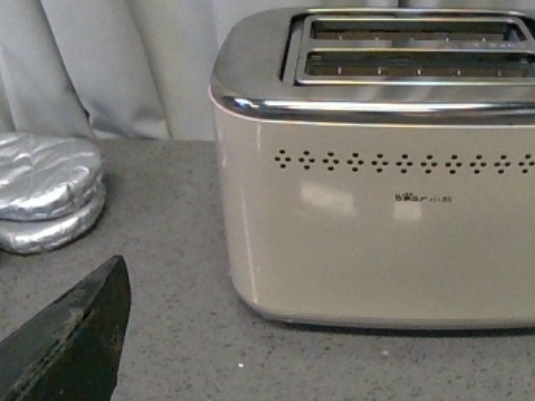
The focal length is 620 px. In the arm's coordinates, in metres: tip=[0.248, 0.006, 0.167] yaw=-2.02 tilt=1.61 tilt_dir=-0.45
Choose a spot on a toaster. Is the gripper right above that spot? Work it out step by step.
Toaster: pixel (422, 158)
Going straight down, the gripper lands: below the picture
Error right in the picture ≈ 0.041 m
Error up in the picture ≈ 0.207 m
Picture right, in the arm's axes = (cos(yaw), sin(yaw)) = (cos(-2.02), sin(-2.02)) = (-0.434, -0.901)
Picture up, in the arm's axes = (-sin(yaw), cos(yaw)) = (0.901, -0.434)
Move = error right × picture right + error up × picture up = 0.041 × (-0.434, -0.901) + 0.207 × (0.901, -0.434) = (0.169, -0.127) m
Goal = tip + move = (0.248, 0.006) + (0.169, -0.127) = (0.417, -0.121) m
Length of the move = √(0.169² + (-0.127)²) = 0.211 m
Lined up (within 0.02 m)? 0.211 ≥ 0.02, so no
